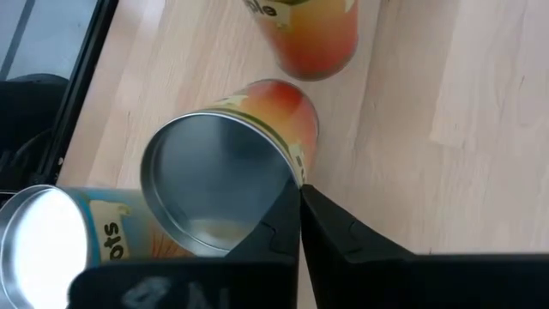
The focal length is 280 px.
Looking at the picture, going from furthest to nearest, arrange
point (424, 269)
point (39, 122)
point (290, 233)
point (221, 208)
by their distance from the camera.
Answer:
point (39, 122) → point (221, 208) → point (290, 233) → point (424, 269)

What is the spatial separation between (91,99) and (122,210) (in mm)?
241

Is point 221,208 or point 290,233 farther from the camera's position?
point 221,208

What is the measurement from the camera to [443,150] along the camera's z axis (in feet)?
0.728

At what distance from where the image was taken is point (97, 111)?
0.323 metres

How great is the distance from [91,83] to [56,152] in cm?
9.2

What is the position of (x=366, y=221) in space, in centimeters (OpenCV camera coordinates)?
(7.6, 5.5, 22.8)

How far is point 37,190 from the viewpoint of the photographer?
0.143 metres

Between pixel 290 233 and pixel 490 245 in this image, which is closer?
pixel 290 233

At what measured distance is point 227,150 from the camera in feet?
0.371

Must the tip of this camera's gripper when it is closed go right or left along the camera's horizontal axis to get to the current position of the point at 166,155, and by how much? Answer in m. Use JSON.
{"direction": "left", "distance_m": 0.055}

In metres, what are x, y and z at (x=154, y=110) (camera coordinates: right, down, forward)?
(-0.131, -0.047, 0.300)

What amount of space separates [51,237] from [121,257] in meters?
0.035

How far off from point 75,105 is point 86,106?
14 mm

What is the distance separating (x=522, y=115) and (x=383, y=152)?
0.105 metres

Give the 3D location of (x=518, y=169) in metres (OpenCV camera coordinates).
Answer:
(0.183, 0.012, 0.206)

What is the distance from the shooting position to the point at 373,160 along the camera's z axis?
0.234 metres

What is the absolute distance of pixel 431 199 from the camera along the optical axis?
21.9 cm

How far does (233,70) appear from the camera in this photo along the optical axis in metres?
0.258

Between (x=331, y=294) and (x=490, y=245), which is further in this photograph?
(x=490, y=245)

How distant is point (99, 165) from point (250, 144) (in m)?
0.274

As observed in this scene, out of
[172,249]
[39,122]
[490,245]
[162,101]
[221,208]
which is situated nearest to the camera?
[221,208]

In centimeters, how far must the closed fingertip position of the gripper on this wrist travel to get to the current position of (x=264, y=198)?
1.5

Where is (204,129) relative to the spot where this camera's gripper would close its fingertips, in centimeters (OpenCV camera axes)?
(-3.8, -2.8, 0.1)

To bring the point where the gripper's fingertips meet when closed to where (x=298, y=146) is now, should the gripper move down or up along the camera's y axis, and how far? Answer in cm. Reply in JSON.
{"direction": "up", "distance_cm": 2.2}

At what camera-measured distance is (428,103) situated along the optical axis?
0.230m

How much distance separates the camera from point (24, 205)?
0.478 ft
